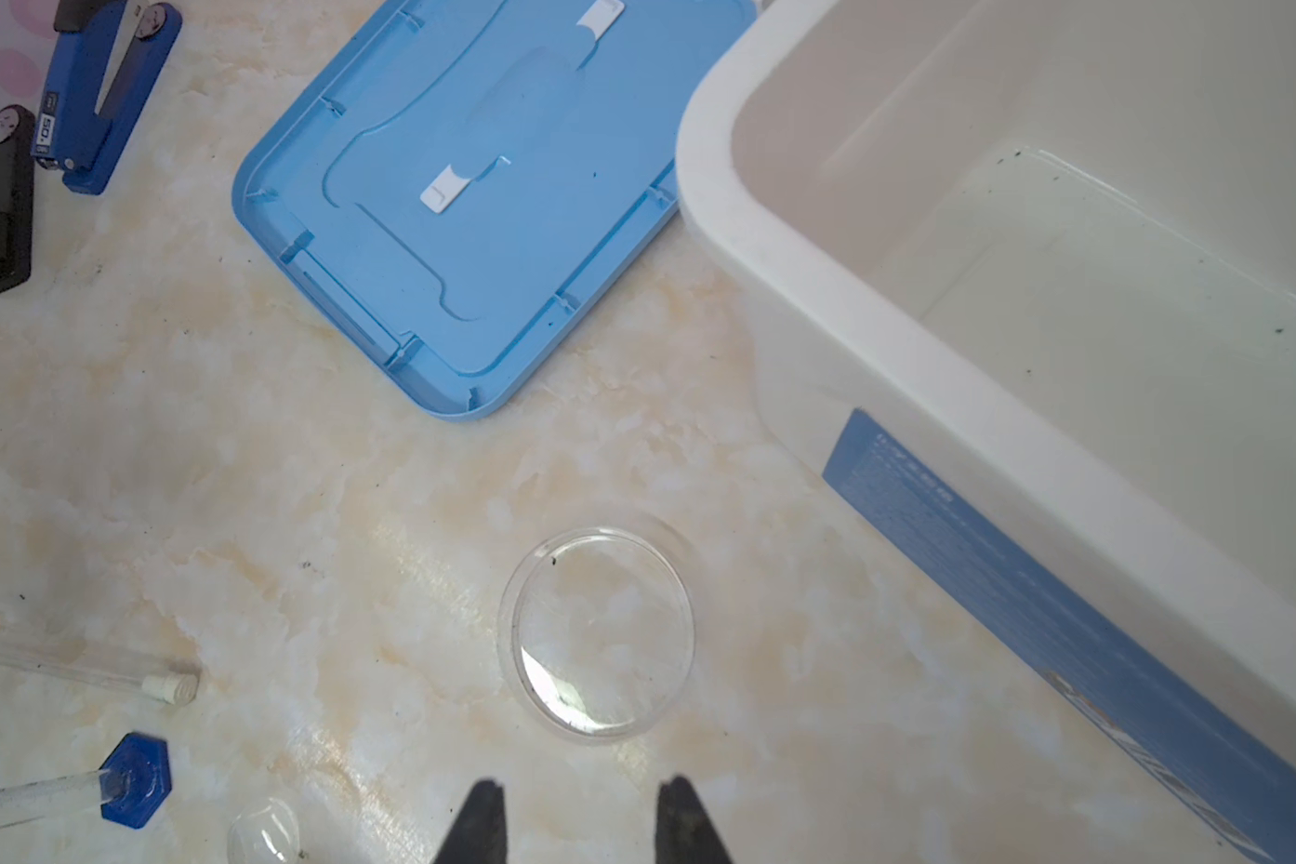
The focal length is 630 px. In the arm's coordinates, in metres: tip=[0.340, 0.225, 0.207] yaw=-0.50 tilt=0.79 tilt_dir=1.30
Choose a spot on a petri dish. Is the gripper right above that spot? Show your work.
Petri dish: pixel (594, 614)
Spot straight below the gripper: (666, 715)
Gap right in the picture ≈ -0.032 m
Gap up in the picture ≈ 0.042 m
Picture right, in the arm's axes = (cos(yaw), sin(yaw)) = (cos(-0.50), sin(-0.50)) = (0.878, -0.479)
Picture up, in the arm's axes = (-sin(yaw), cos(yaw)) = (0.479, 0.878)
Move = gap right × picture right + gap up × picture up = -0.032 × (0.878, -0.479) + 0.042 × (0.479, 0.878) = (-0.008, 0.052) m
New position = tip + move = (0.340, 0.225) + (-0.008, 0.052) = (0.332, 0.277) m
Length of the move = √((-0.008)² + 0.052²) = 0.053 m
Lined up (within 0.02 m)? 0.053 ≥ 0.02, so no
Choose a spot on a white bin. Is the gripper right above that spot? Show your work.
White bin: pixel (1077, 145)
Spot straight below the gripper: (666, 715)
Gap right in the picture ≈ 0.202 m
Gap up in the picture ≈ 0.233 m
Picture right, in the arm's axes = (cos(yaw), sin(yaw)) = (cos(-0.50), sin(-0.50)) = (0.878, -0.479)
Picture up, in the arm's axes = (-sin(yaw), cos(yaw)) = (0.479, 0.878)
Move = gap right × picture right + gap up × picture up = 0.202 × (0.878, -0.479) + 0.233 × (0.479, 0.878) = (0.289, 0.108) m
New position = tip + move = (0.340, 0.225) + (0.289, 0.108) = (0.629, 0.333) m
Length of the move = √(0.289² + 0.108²) = 0.309 m
Lined up (within 0.02 m)? 0.309 ≥ 0.02, so no
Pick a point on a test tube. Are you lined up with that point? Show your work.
Test tube: pixel (99, 664)
Spot straight below the gripper: (666, 715)
Gap right in the picture ≈ -0.315 m
Gap up in the picture ≈ 0.022 m
Picture right, in the arm's axes = (cos(yaw), sin(yaw)) = (cos(-0.50), sin(-0.50)) = (0.878, -0.479)
Picture up, in the arm's axes = (-sin(yaw), cos(yaw)) = (0.479, 0.878)
Move = gap right × picture right + gap up × picture up = -0.315 × (0.878, -0.479) + 0.022 × (0.479, 0.878) = (-0.266, 0.170) m
New position = tip + move = (0.340, 0.225) + (-0.266, 0.170) = (0.074, 0.395) m
Length of the move = √((-0.266)² + 0.170²) = 0.316 m
Lined up (within 0.02 m)? 0.316 ≥ 0.02, so no
